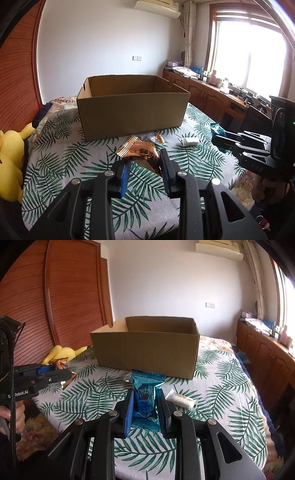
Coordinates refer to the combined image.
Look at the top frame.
Prompt: distance camera the open cardboard box @ (x=133, y=112)
A. 3.4 cm
B. 6.8 cm
C. 27.5 cm
D. 13.7 cm
Response: C.

Prompt: distance camera the copper foil snack packet @ (x=140, y=153)
A. 16.5 cm
B. 26.6 cm
C. 10.2 cm
D. 6.3 cm
Response: C.

Prompt: distance camera the spot at pixel (x=227, y=97)
A. 107.1 cm
B. 175.3 cm
Response: A.

Prompt: distance camera the spot at pixel (x=149, y=46)
A. 67.5 cm
B. 110.8 cm
C. 181.8 cm
Response: C.

